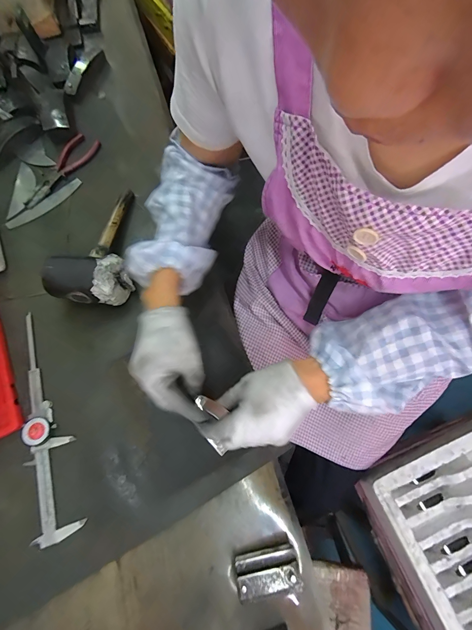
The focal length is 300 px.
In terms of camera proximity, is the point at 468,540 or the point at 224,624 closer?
the point at 224,624

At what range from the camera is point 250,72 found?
0.23 metres

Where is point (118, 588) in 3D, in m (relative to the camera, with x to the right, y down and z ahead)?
(-0.145, 0.336, 0.370)

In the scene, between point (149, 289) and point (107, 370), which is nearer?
point (149, 289)

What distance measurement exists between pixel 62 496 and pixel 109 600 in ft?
0.44

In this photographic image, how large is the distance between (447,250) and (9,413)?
0.57 meters

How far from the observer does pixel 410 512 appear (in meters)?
0.53

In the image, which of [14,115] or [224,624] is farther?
[14,115]

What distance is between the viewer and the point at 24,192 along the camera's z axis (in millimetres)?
600

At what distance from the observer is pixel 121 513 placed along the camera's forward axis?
394 millimetres

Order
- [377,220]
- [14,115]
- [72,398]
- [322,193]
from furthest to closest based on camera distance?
[14,115], [72,398], [322,193], [377,220]

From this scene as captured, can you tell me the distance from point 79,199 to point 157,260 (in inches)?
14.33

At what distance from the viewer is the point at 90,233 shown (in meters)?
0.58

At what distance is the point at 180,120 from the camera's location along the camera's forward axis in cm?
34.4

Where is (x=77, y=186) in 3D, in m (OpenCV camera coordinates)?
(-0.320, -0.260, 0.609)

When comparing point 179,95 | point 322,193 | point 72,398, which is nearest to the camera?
point 322,193

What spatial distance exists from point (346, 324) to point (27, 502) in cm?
47.8

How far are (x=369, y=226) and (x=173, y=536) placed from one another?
16.60 inches

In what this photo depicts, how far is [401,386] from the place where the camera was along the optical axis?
355 mm

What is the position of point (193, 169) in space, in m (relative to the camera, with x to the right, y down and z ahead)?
(-0.056, -0.190, 0.395)

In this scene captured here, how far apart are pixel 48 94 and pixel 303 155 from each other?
0.72 m

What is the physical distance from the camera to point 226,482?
0.40 m

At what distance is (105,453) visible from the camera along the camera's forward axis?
1.371ft
